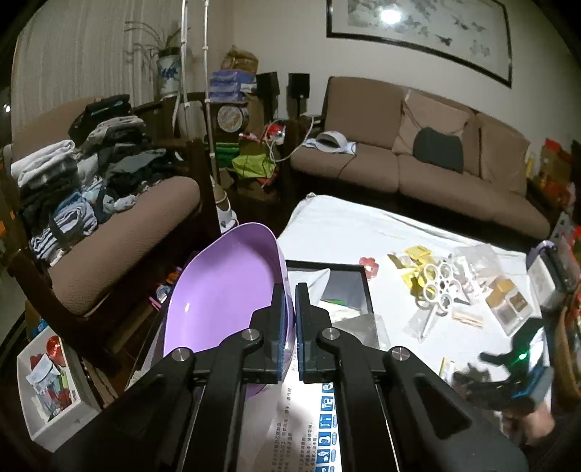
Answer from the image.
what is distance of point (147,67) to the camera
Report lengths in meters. 0.85 m
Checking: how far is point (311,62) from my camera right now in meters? 1.47 m
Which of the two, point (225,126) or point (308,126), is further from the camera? point (225,126)
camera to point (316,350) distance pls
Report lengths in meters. 0.07 m
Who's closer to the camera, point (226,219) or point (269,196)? point (226,219)
